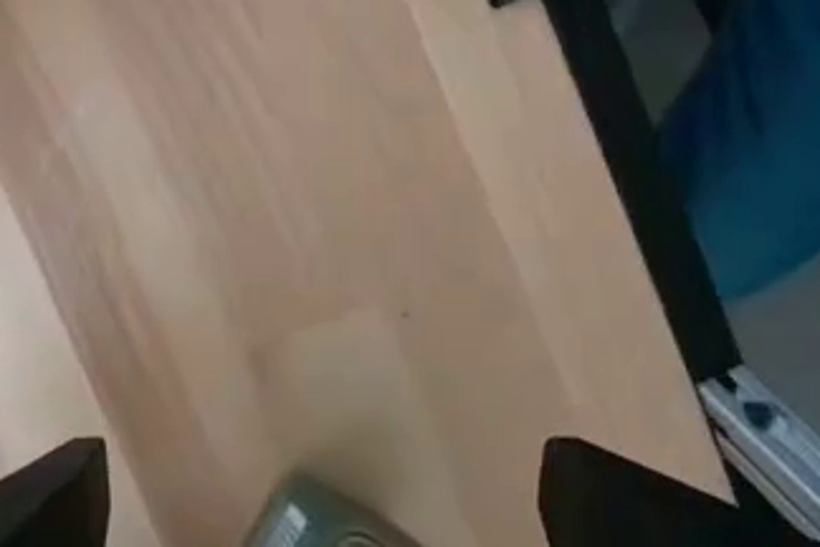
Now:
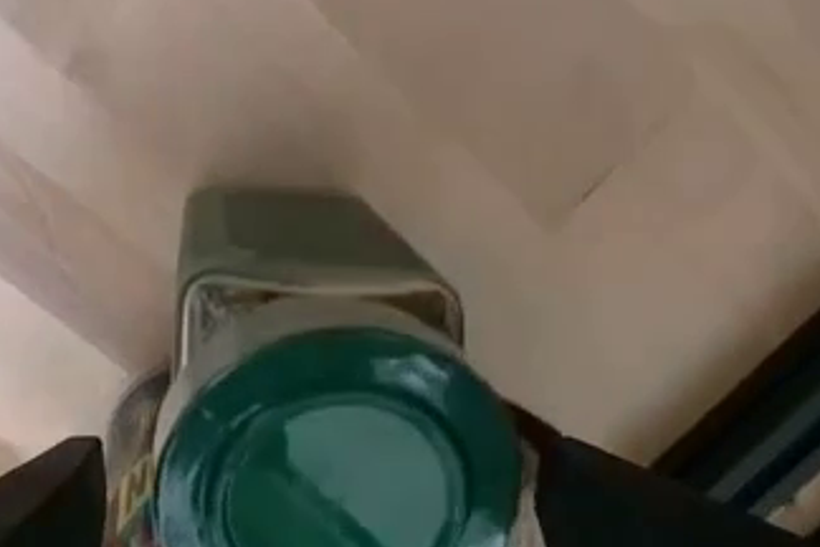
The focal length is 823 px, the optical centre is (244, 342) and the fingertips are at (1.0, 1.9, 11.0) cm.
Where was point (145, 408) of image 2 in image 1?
out of view
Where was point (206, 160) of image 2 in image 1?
[306, 455]
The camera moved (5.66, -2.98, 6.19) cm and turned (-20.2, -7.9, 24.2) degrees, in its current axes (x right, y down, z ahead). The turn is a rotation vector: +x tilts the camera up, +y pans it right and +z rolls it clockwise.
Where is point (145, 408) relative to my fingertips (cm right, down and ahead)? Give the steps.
In image 1: out of view, so can't triangulate
Depth by eye ≈ 19.7 cm
Right of the camera = (x - centre x) × depth / focal length = (145 - 244) × 19.7 / 823 = -2.4 cm
Down from the camera = (y - centre y) × depth / focal length = (408 - 342) × 19.7 / 823 = 1.6 cm
From the fingertips = (right, down, depth) - fingertips = (-2.4, 1.6, 19.7) - (1.0, 1.9, 11.0) = (-3.4, -0.3, 8.7) cm
Between the fingers? no
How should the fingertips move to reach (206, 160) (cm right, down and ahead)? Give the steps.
In image 1: (306, 455)
Lens distortion: small
Corrected for the turn = (306, 455) rotated by (20.2, 7.9, -24.2) degrees = (403, 107)
Disparity in x = 403 - 206 = 197 px
Pixels from centre = 403 - 244 = 159 px
Depth = (focal length × move right - pixels from centre × move ahead) / disparity = (823 × 5.66 - 159 × 6.19) / 197 = (4658.18 - 984.21) / 197 = 3673.97 / 197 = 18.6 cm
Right of the camera = (x - centre x) × depth / focal length = (206 - 244) × 18.6 / 823 = -0.9 cm
Down from the camera = (y - centre y) × depth / focal length = (160 - 342) × 18.6 / 823 = -4.1 cm
From the fingertips = (right, down, depth) - fingertips = (-0.9, -4.1, 18.6) - (1.0, 1.9, 11.0) = (-1.9, -6.0, 7.6) cm
Between the fingers? no
